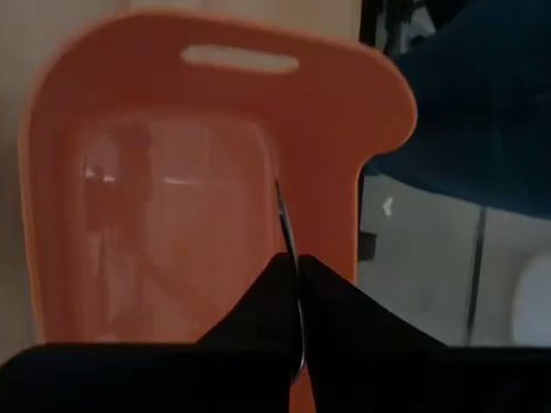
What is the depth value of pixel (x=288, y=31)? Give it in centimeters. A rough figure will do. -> Roughly 16 centimeters.
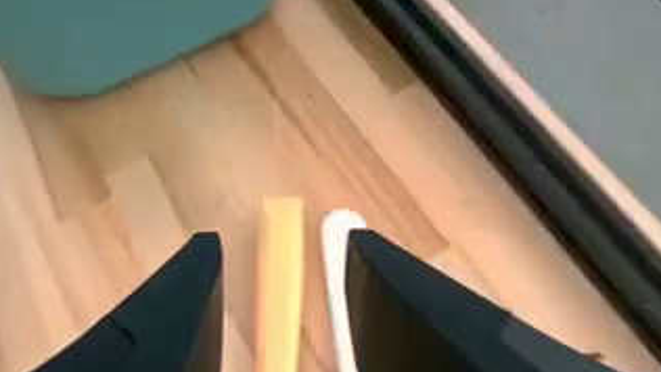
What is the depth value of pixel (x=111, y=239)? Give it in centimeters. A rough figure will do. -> Roughly 28 centimeters.
